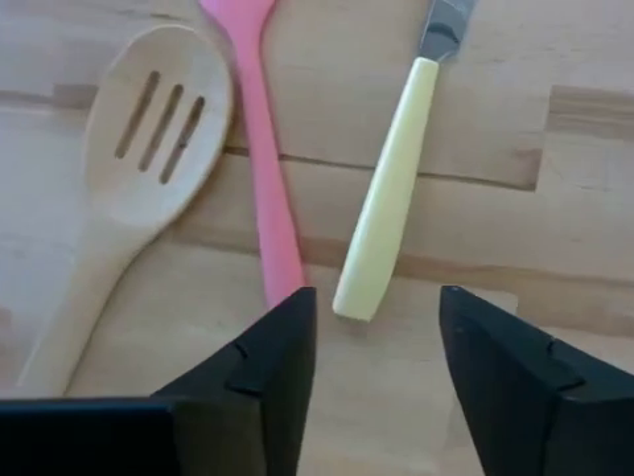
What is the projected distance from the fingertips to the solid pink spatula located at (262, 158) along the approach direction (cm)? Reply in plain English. Counting only the direction the gripper points, the solid pink spatula located at (262, 158) is ahead of the jaw tips by 8.8 cm.
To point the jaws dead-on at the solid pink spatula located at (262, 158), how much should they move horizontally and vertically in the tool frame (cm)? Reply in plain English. You point straight at the solid pink spatula located at (262, 158) after moving 4.7 cm left and 2.1 cm up.
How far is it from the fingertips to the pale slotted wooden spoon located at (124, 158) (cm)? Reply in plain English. The distance from the fingertips to the pale slotted wooden spoon located at (124, 158) is 14.9 cm.
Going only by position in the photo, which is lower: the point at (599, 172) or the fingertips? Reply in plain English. In the photo, the fingertips appear lower than the point at (599, 172).
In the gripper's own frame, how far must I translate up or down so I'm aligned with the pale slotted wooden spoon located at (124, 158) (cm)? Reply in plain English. The gripper's vertical error to the pale slotted wooden spoon located at (124, 158), expressed in its own frame, is 2.0 cm up.
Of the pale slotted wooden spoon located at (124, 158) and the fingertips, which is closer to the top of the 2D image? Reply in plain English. The pale slotted wooden spoon located at (124, 158) is nearer the top of the 2D image than the fingertips.
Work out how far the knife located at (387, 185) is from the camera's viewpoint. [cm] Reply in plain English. The knife located at (387, 185) sits 17.5 cm from the camera.
